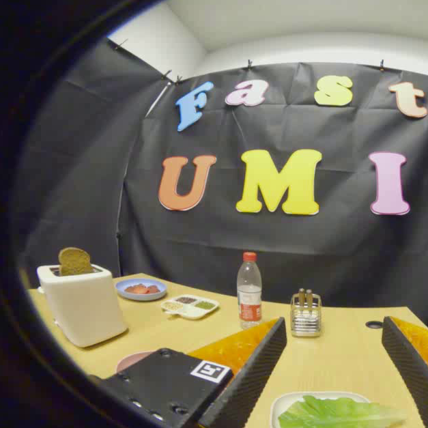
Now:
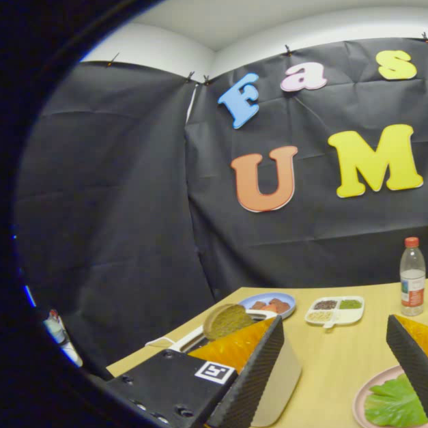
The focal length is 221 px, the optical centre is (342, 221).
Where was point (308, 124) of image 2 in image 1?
[233, 138]
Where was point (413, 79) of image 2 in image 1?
[345, 106]
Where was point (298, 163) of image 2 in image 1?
[213, 172]
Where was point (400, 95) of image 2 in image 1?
[324, 122]
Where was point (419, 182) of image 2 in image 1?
[314, 210]
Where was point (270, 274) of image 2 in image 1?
[167, 267]
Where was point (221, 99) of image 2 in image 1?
[178, 101]
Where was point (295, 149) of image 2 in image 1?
[214, 159]
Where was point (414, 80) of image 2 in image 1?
[346, 107]
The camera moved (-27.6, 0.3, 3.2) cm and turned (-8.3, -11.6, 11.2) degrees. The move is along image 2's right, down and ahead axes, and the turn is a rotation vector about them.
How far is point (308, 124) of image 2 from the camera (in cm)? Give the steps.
Same point in image 1: (233, 138)
Lens distortion: too large to triangulate
Depth: about 86.1 cm
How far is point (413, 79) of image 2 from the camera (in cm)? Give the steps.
Same point in image 1: (345, 106)
Lens distortion: too large to triangulate
Depth: about 78.4 cm
